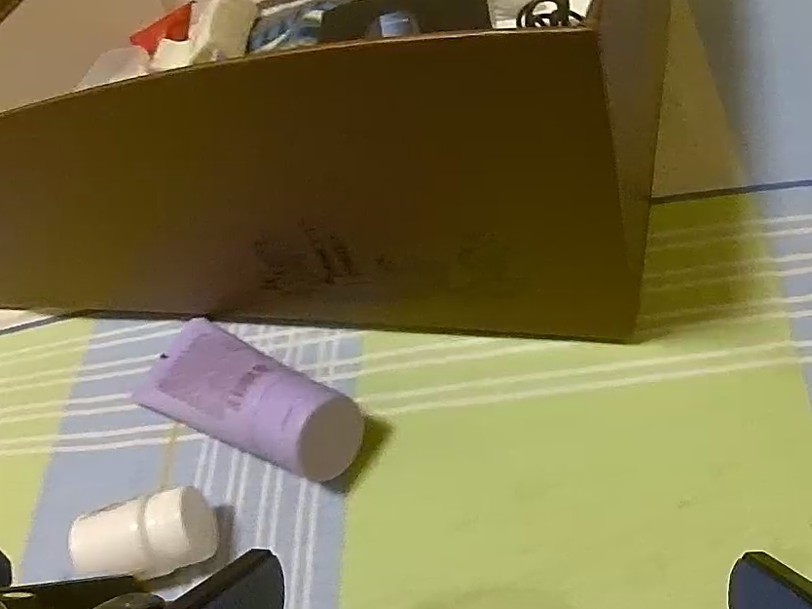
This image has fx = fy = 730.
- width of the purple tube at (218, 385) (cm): 3.1
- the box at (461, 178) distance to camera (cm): 18.0
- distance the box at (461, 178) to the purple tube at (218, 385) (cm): 11.3
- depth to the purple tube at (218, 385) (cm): 23.2
